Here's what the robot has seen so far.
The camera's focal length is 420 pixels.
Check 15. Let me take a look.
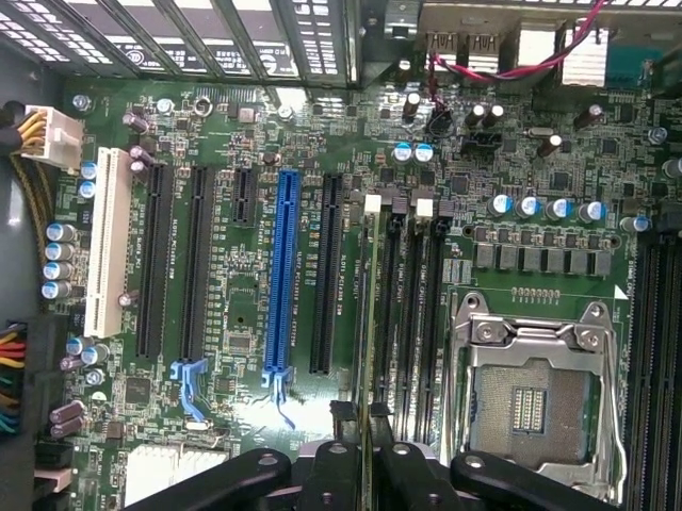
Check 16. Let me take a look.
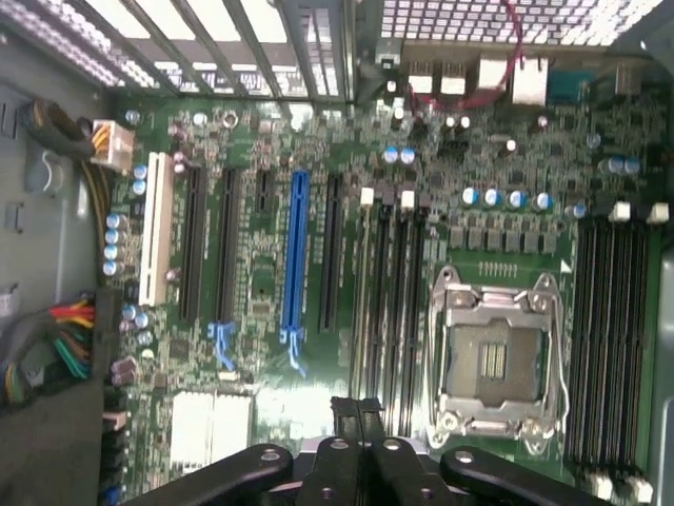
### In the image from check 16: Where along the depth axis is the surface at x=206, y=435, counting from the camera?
~23.6 cm.

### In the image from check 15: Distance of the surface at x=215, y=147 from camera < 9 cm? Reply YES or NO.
NO.

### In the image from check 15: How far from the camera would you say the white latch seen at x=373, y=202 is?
~17.7 cm.

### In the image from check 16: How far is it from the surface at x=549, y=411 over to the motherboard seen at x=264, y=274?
~17.9 cm.

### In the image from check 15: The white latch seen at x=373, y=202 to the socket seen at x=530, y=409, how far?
~11.7 cm.

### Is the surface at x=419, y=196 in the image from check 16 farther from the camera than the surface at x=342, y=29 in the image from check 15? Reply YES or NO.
YES.

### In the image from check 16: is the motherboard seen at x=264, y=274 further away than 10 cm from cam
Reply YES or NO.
YES.

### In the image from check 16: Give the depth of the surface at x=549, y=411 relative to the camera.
~23.1 cm.

